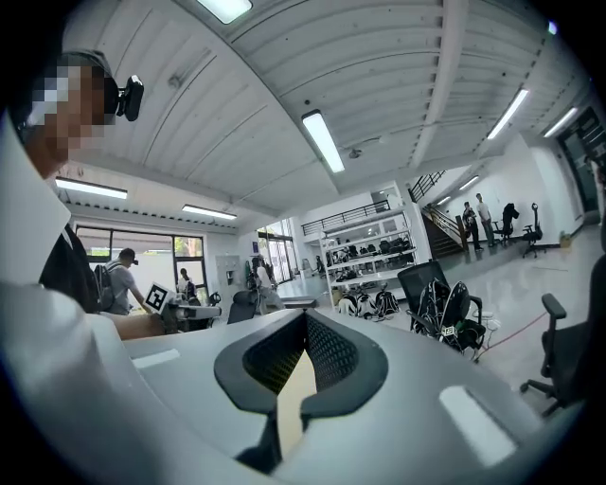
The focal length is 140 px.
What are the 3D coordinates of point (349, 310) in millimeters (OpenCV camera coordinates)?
(828, 1328, 2424)

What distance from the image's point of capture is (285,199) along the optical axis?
3562 millimetres

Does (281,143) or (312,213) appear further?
(312,213)

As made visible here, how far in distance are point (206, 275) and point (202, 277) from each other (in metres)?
0.17

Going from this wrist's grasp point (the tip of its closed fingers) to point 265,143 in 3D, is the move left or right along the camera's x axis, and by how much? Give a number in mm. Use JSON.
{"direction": "left", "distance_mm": 535}

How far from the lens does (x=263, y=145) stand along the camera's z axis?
1739mm

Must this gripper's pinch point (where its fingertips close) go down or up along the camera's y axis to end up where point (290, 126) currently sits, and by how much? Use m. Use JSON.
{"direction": "up", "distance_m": 1.306}

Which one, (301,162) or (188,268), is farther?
(188,268)

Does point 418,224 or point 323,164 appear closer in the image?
point 323,164

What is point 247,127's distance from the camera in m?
1.38

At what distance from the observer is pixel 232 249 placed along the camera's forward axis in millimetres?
4637

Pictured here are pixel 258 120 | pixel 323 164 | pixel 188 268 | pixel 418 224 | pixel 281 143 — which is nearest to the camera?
pixel 258 120

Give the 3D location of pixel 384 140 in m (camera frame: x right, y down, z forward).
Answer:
(1.096, -1.348, 1.590)

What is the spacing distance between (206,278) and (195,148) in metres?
3.79

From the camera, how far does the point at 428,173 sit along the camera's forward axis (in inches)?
102.17

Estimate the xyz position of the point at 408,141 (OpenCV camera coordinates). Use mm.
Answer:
(1873, -1759, 1956)

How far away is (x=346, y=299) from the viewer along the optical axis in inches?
99.03

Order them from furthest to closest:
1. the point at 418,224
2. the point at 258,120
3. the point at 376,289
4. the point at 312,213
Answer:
the point at 312,213 > the point at 376,289 > the point at 418,224 > the point at 258,120

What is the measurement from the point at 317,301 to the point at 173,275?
4.00 meters

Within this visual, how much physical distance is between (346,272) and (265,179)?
8.694 ft

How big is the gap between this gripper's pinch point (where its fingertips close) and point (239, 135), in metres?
2.08

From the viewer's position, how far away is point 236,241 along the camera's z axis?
15.742 feet

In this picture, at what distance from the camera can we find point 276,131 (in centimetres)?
155.3

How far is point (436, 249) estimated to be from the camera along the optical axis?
4.31m

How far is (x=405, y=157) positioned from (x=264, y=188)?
3.13 meters

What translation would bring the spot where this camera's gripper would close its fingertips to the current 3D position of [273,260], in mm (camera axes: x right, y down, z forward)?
(-1094, 685, 4716)

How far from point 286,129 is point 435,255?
6094 mm
